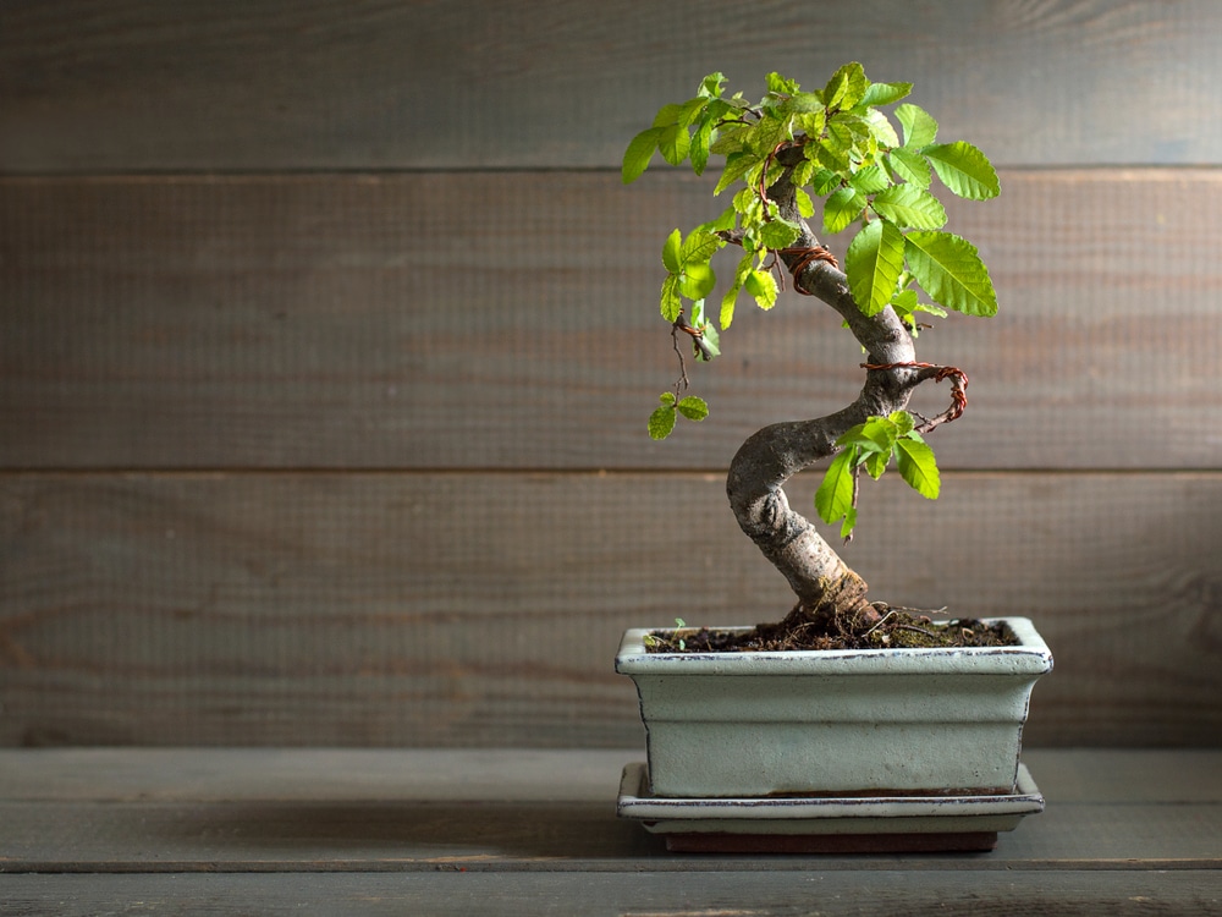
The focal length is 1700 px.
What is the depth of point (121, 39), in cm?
102.2
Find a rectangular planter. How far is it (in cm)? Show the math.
Pixel: (836, 717)
Opposite edges: (645, 724), (1027, 709)
Apparent span = sqrt((1027 - 645)^2 + (724 - 709)^2) = 382 px
True span ≈ 17.6 cm
Depth = focal length * true span / apparent span = 1700 * 17.6 / 382 = 78.3 cm
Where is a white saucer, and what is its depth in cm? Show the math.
Pixel: (827, 821)
Opposite edges: (618, 813), (1040, 810)
Apparent span = sqrt((1040 - 618)^2 + (813 - 810)^2) = 422 px
True span ≈ 19.7 cm
Depth = focal length * true span / apparent span = 1700 * 19.7 / 422 = 79.4 cm
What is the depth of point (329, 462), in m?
1.034
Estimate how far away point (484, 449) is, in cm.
103.3
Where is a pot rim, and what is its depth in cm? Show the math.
Pixel: (838, 660)
Opposite edges: (615, 660), (1051, 657)
Apparent span = sqrt((1051 - 615)^2 + (660 - 657)^2) = 436 px
True span ≈ 19.8 cm
Depth = focal length * true span / apparent span = 1700 * 19.8 / 436 = 77.2 cm
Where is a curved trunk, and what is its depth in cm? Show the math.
Pixel: (814, 445)
Opposite edges: (785, 174), (792, 625)
Apparent span = sqrt((792 - 785)^2 + (625 - 174)^2) = 451 px
True span ≈ 21.4 cm
Depth = focal length * true span / apparent span = 1700 * 21.4 / 451 = 80.7 cm
